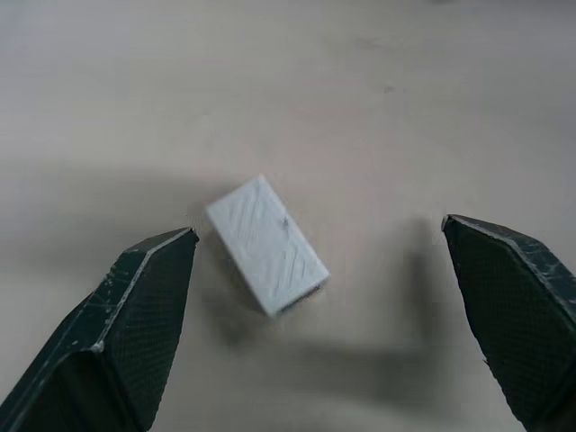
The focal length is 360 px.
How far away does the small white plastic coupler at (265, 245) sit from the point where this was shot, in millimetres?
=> 92mm
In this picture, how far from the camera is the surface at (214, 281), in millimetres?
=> 103mm
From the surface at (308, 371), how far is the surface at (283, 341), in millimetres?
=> 10mm
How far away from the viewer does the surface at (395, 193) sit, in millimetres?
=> 110mm
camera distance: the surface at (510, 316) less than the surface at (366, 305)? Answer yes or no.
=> yes
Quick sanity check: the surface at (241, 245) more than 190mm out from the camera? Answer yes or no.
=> no
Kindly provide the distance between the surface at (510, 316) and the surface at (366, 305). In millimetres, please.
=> 37mm
